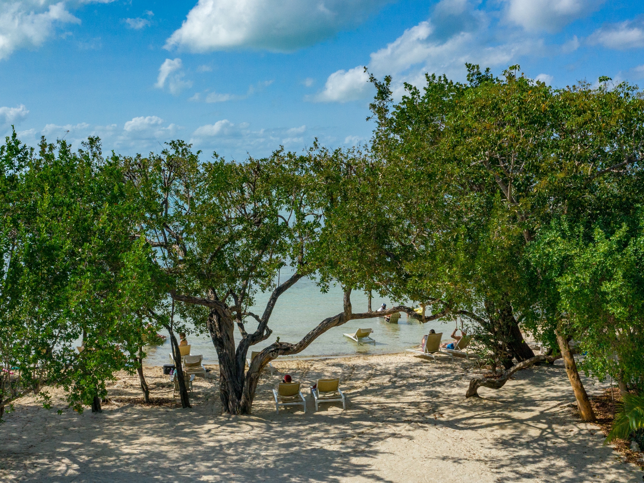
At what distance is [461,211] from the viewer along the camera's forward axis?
41.4 ft

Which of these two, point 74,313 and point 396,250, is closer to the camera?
point 74,313

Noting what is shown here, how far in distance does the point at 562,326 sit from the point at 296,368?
11789 millimetres

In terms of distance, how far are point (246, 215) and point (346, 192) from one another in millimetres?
2763

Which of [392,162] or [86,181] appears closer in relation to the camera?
[86,181]

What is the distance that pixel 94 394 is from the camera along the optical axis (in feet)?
26.3

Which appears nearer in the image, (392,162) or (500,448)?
(500,448)

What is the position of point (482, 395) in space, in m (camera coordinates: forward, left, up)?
(15.46, -4.61, -4.45)

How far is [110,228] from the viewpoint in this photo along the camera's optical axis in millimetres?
9316

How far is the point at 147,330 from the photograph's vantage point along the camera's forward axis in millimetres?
8753

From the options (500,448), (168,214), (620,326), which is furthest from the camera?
(168,214)

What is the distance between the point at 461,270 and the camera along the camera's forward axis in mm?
10231

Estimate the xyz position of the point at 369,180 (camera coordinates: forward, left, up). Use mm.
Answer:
(14235, -1272, 1648)

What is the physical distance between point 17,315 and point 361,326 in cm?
2661

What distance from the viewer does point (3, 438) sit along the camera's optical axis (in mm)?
11894

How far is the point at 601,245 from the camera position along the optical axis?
937 centimetres

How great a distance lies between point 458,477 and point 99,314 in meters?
7.31

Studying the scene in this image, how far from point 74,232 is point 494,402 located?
11.6m

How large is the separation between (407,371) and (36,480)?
42.5ft

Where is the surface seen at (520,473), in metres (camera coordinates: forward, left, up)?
(10.33, -3.81, -4.47)

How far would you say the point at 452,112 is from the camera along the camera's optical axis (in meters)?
14.1

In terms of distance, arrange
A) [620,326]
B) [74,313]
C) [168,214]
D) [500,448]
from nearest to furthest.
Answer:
[74,313] → [620,326] → [500,448] → [168,214]

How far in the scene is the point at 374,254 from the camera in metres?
12.4
